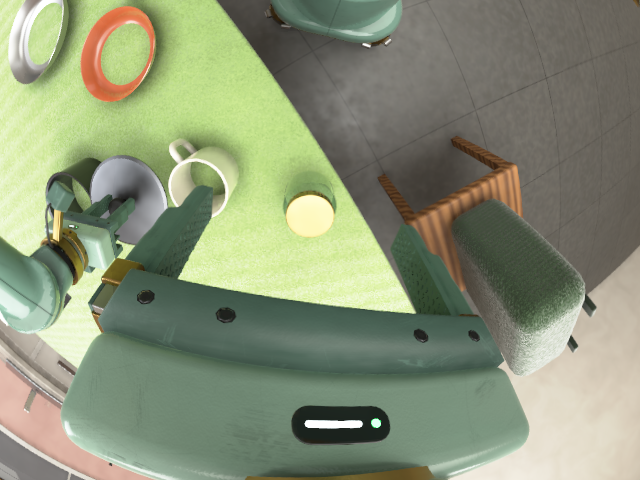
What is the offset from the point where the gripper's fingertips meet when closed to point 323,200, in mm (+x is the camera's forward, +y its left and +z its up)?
(229, -12, 45)

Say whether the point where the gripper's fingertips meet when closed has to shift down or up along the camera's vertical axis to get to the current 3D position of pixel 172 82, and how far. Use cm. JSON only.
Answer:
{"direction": "up", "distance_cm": 24.7}

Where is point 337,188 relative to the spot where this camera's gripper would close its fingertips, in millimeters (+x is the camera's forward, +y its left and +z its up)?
(312, -38, 79)

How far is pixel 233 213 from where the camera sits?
0.481 meters

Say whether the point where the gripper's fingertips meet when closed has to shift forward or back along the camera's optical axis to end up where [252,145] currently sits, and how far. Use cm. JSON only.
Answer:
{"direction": "forward", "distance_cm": 26.1}

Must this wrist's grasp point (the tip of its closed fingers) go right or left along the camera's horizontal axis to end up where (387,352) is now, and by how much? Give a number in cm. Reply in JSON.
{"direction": "right", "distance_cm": 2.3}

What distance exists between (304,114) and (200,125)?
0.815 meters

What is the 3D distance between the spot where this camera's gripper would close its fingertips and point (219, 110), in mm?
336

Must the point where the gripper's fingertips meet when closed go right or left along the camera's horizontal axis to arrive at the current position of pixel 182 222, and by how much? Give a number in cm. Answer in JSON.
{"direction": "left", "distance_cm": 5.2}

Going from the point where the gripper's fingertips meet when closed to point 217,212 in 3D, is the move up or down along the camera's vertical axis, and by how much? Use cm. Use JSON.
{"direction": "up", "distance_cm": 3.1}

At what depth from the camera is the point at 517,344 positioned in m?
0.537

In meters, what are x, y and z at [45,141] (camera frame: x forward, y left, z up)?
(0.340, 0.620, 0.222)

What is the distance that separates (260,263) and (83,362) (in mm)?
520

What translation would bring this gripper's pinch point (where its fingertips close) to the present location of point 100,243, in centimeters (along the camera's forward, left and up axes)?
(8.3, 24.6, -1.6)

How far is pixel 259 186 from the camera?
1.491 feet

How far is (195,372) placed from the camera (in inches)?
1.67

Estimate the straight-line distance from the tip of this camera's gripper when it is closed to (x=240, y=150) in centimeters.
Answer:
32.4

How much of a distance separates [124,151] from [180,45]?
0.223m

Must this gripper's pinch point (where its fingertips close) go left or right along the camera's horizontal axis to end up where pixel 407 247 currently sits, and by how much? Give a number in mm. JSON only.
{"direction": "right", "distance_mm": 56}

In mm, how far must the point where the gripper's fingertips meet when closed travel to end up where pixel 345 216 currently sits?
350
